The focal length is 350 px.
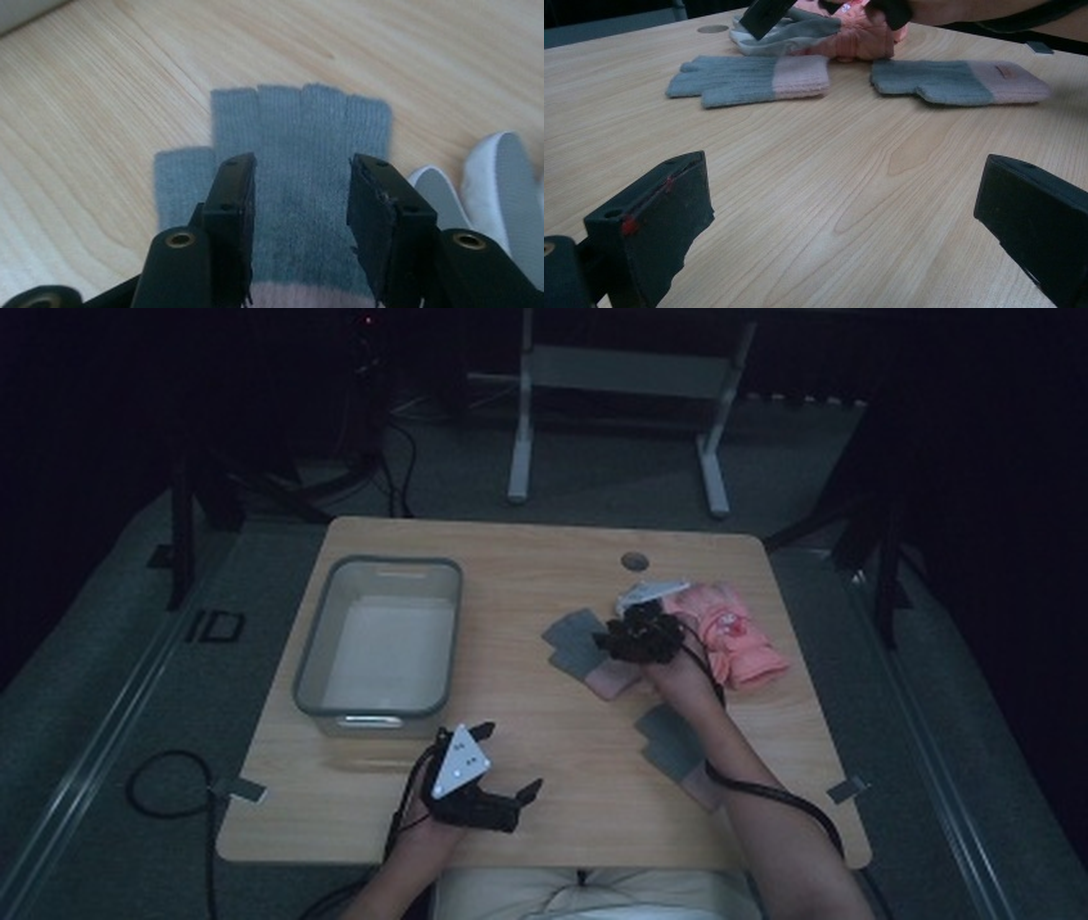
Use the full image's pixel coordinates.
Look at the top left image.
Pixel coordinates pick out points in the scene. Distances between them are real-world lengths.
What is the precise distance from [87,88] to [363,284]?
177mm

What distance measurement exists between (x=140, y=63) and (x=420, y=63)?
0.544 feet

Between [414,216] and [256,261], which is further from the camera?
[256,261]

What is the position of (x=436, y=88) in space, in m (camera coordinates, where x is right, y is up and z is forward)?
(0.093, 0.037, 0.202)

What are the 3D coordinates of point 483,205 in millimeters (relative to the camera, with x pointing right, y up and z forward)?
(83, -20, 138)

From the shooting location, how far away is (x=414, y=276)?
0.237 ft

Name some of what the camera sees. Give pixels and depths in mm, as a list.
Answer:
- white-fingered glove [541, 190]: 140 mm

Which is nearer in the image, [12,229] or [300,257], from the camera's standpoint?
[300,257]

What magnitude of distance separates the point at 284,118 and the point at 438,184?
76mm

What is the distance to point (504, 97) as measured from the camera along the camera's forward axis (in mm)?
199

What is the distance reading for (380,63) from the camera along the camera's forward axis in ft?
0.693

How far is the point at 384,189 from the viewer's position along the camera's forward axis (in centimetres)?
8.1

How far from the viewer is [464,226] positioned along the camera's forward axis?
0.133m

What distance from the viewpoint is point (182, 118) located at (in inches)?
7.39

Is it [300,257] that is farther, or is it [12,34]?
[12,34]

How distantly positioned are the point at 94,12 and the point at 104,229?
0.155 meters

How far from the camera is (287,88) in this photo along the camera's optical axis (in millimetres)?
190

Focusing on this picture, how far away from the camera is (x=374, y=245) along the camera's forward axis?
80 millimetres
